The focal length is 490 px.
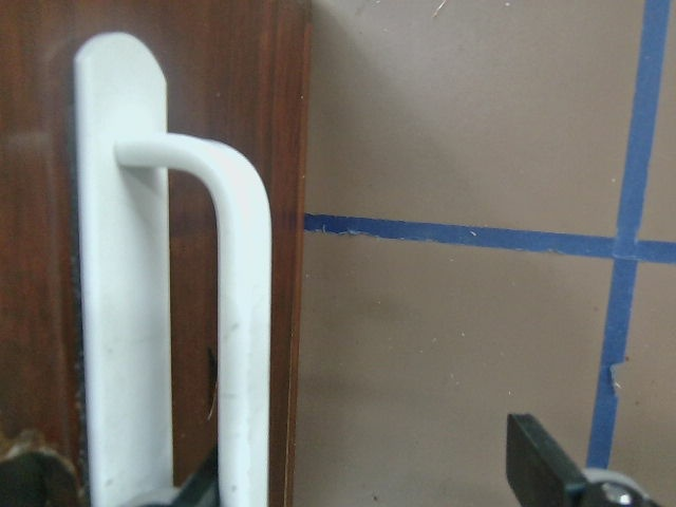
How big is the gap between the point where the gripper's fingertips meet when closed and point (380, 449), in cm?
12.4

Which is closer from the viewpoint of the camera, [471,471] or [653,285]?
[653,285]

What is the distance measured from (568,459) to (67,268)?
0.123 m

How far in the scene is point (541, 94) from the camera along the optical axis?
0.229 meters

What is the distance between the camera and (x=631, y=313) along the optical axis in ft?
0.747

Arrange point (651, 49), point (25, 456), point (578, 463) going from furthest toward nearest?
1. point (578, 463)
2. point (651, 49)
3. point (25, 456)

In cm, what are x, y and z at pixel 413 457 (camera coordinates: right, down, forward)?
(3.8, 11.4, 26.7)

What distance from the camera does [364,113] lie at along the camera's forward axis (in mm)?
255

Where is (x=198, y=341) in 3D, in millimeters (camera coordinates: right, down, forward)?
(-47, 29, 156)

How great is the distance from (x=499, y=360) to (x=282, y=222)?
13.0 cm

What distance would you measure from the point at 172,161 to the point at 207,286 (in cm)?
6.2

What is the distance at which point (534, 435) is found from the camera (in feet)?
0.410

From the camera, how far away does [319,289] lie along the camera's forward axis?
0.895 ft

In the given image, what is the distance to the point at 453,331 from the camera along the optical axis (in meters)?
0.253

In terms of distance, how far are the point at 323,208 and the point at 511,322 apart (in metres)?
0.114

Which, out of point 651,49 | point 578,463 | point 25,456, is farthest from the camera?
point 578,463

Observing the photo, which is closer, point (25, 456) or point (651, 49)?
point (25, 456)

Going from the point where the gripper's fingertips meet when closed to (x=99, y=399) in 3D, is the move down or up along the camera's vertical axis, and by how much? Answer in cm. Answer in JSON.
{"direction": "up", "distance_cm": 2.6}

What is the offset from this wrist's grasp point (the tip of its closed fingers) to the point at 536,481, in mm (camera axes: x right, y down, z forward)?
(33, -7, -48)

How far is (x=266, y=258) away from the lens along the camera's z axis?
0.328ft

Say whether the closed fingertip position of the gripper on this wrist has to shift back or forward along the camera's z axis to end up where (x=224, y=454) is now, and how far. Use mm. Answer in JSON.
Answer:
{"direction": "back", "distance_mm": 56}

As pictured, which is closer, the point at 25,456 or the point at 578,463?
the point at 25,456

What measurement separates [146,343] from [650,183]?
0.715 ft

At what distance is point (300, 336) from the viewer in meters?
0.279

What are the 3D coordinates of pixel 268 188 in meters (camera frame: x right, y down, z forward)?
(-0.033, -0.027, 0.216)

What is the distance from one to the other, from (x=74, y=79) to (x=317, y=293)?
185 mm

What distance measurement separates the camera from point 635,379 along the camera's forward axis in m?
0.230
